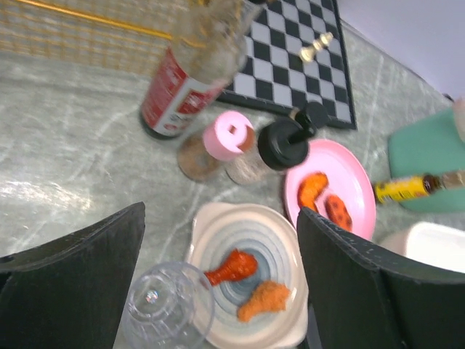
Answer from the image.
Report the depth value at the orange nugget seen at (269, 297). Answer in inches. around 13.8 in
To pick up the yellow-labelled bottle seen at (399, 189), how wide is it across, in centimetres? around 3.8 cm
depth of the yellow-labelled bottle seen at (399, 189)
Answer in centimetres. around 49.5 cm
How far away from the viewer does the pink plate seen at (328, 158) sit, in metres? around 0.503 m
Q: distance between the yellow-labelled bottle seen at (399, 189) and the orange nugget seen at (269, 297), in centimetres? around 31.5 cm
